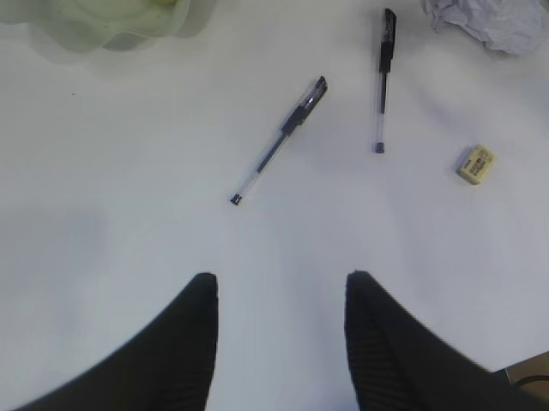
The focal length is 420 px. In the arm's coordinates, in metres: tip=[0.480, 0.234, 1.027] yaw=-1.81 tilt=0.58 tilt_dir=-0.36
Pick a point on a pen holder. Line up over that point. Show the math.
Pen holder: pixel (82, 26)
Going straight down, the gripper lands at: (255, 286)
Error right in the image ~ -0.170 m
Error up in the image ~ 0.240 m
Image right, in the arm's axes = (cos(yaw), sin(yaw)) = (cos(-1.81), sin(-1.81)) = (-0.237, -0.972)
Image up, in the arm's axes = (-sin(yaw), cos(yaw)) = (0.972, -0.237)
Move = error right * image right + error up * image up = -0.170 * (-0.237, -0.972) + 0.240 * (0.972, -0.237) = (0.274, 0.108) m
Target = tip + move = (0.480, 0.234) + (0.274, 0.108) = (0.754, 0.342) m
Length of the move = sqrt(0.274**2 + 0.108**2) = 0.295 m
Lined up to begin with (within 0.02 m)? 0.295 >= 0.02, so no
